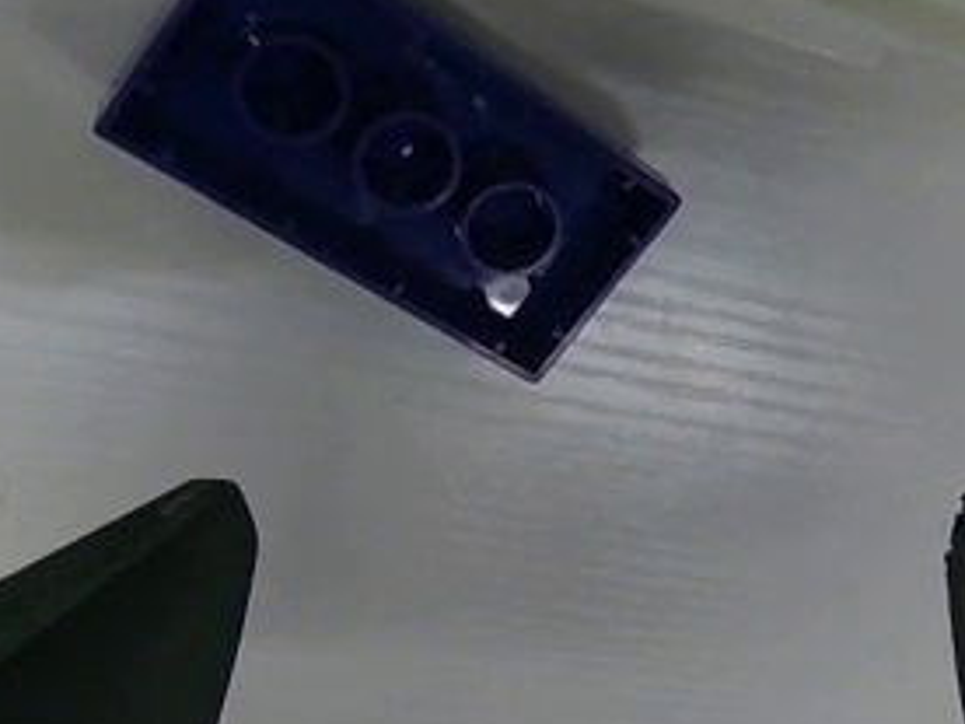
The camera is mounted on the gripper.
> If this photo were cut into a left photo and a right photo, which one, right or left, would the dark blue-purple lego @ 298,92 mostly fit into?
left
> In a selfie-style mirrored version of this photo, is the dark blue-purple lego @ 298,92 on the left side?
no
